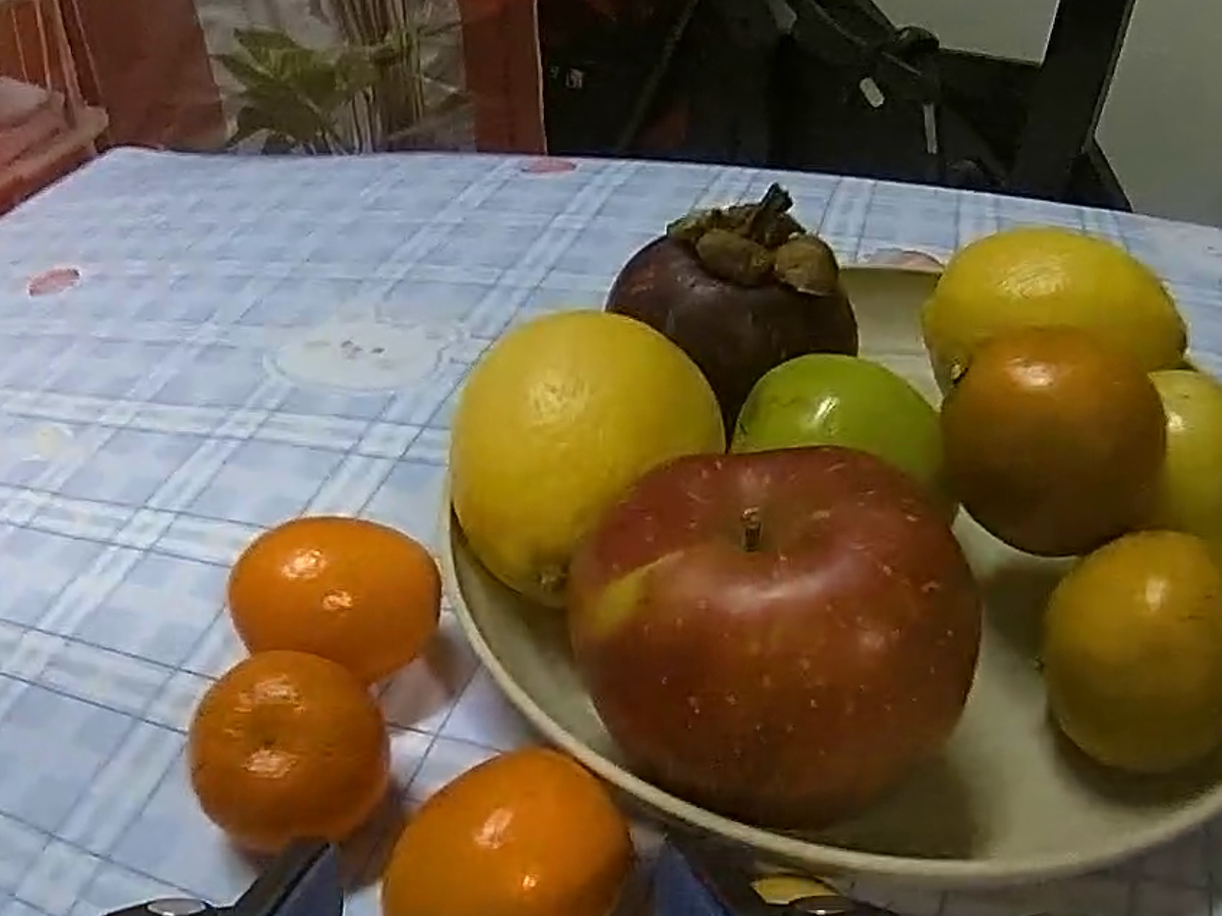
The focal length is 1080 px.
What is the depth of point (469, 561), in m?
0.21
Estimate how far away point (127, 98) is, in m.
0.87
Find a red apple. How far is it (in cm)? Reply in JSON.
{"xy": [776, 638], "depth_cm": 14.3}
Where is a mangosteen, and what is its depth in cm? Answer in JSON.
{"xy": [733, 292], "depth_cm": 22.5}
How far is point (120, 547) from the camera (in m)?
0.28
